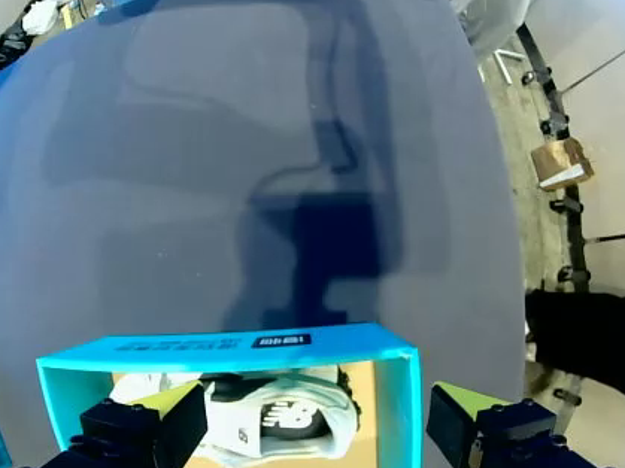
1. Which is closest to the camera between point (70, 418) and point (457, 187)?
Point (70, 418).
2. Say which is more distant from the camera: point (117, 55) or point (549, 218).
Point (549, 218).
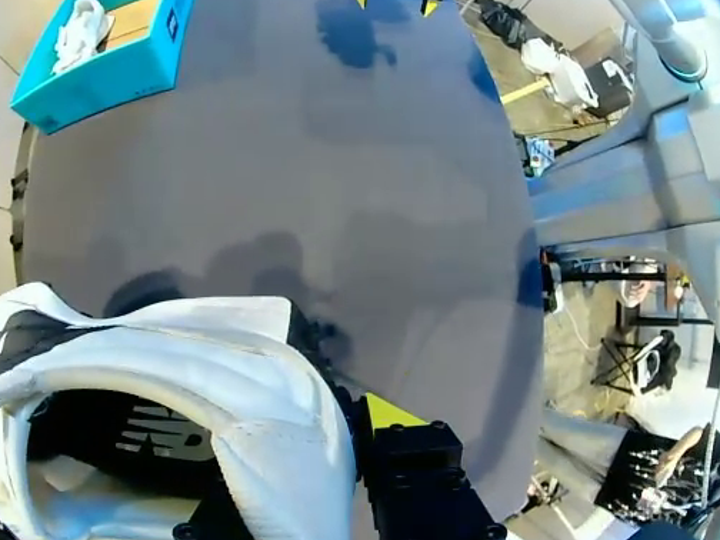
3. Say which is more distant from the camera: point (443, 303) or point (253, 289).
Point (443, 303).
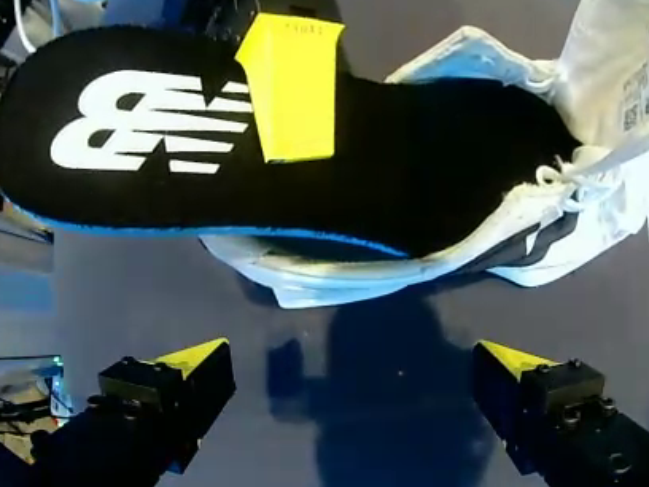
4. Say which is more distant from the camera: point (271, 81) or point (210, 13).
Point (210, 13).
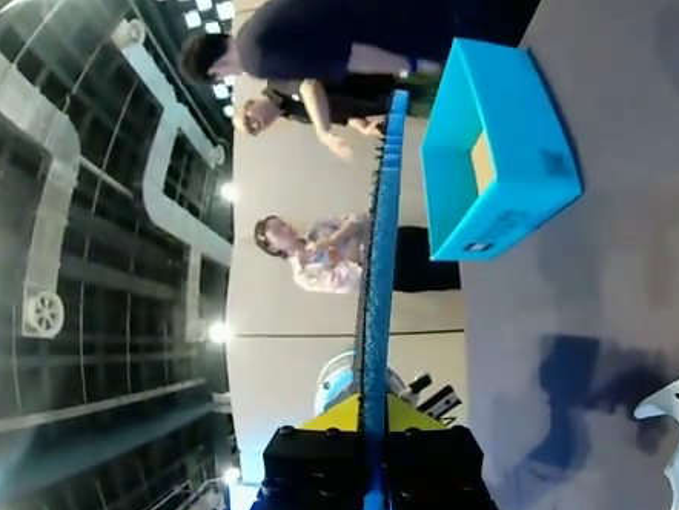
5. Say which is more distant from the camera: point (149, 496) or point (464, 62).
Point (149, 496).
